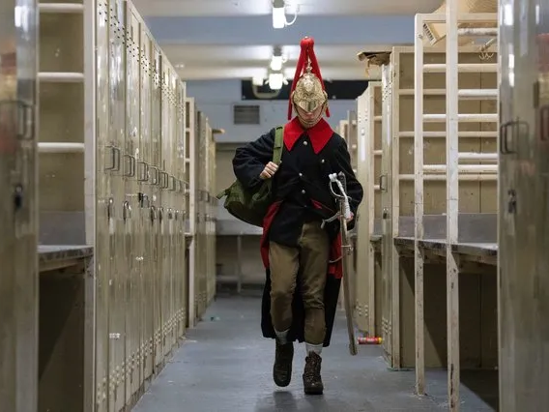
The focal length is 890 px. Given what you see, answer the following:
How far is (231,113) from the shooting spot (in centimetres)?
1444

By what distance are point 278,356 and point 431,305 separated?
1257 mm

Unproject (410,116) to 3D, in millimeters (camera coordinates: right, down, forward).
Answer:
(900, -592, 5882)

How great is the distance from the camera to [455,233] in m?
4.14

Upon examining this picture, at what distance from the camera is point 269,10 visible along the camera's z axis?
9.18 metres

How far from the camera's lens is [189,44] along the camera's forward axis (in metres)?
10.5

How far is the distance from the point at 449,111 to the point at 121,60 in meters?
1.60

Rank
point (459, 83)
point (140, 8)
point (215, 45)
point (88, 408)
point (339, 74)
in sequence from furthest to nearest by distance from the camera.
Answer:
point (339, 74) → point (215, 45) → point (140, 8) → point (459, 83) → point (88, 408)

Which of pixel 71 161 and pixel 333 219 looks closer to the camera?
pixel 71 161

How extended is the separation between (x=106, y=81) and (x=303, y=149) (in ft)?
4.95

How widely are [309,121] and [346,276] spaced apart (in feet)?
3.02

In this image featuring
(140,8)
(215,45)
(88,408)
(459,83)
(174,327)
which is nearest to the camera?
(88,408)

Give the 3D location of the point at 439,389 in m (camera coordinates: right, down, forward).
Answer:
(0.98, 1.09, 5.27)

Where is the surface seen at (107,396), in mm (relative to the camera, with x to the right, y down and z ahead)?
(-750, 854, 3993)

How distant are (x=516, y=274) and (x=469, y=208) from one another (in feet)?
10.2

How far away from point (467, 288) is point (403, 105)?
1277 millimetres

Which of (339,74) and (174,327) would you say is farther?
(339,74)

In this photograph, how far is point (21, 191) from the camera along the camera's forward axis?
7.63 feet

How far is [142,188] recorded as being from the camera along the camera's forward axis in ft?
16.2

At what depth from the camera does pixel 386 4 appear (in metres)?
9.02

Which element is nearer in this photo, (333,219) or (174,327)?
(333,219)

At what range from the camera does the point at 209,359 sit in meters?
6.59

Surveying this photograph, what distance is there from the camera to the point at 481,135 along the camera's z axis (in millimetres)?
5605
